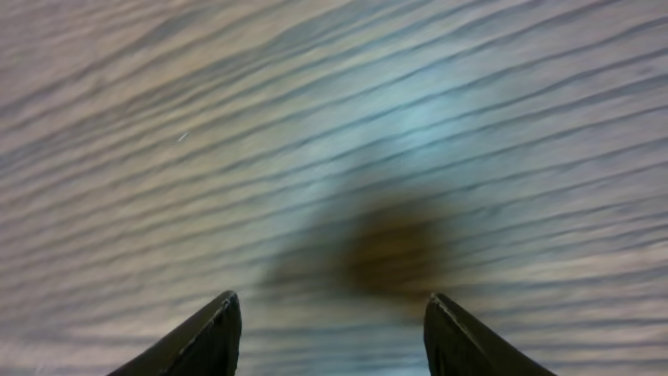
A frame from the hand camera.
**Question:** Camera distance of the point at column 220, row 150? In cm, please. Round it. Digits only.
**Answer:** 13

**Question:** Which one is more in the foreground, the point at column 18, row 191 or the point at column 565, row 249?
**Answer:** point at column 565, row 249

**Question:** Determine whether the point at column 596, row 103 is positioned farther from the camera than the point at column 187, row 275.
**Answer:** No

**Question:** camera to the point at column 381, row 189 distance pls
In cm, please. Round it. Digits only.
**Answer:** 12

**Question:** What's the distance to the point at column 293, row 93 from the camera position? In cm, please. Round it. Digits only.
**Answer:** 13

